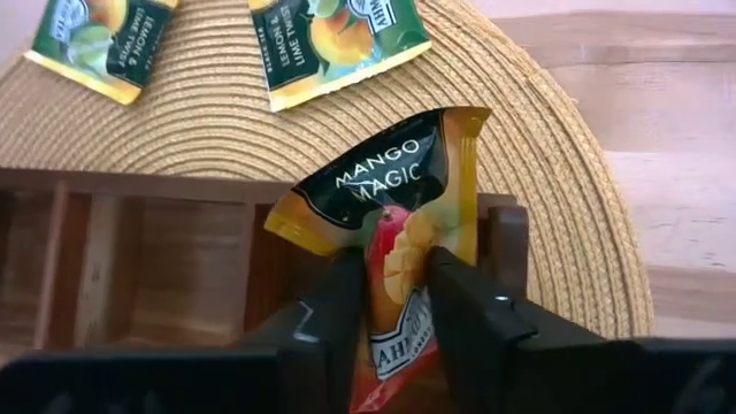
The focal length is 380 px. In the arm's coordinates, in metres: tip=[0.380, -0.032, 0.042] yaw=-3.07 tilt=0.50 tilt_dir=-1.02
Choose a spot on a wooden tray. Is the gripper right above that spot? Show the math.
Wooden tray: pixel (151, 248)
Going straight down, the gripper lands at: (401, 267)
Offset right in the picture ~ -0.121 m
Offset up in the picture ~ 0.003 m
Picture right, in the arm's axes = (cos(yaw), sin(yaw)) = (cos(-3.07), sin(-3.07)) = (-0.997, -0.072)
Picture up, in the arm's axes = (-sin(yaw), cos(yaw)) = (0.072, -0.997)
Move = offset right * picture right + offset up * picture up = -0.121 * (-0.997, -0.072) + 0.003 * (0.072, -0.997) = (0.121, 0.006) m
Target = tip + move = (0.380, -0.032) + (0.121, 0.006) = (0.501, -0.026) m
Distance to move = sqrt(0.121**2 + 0.006**2) = 0.121 m
Lined up (within 0.02 m)? 0.121 >= 0.02, so no
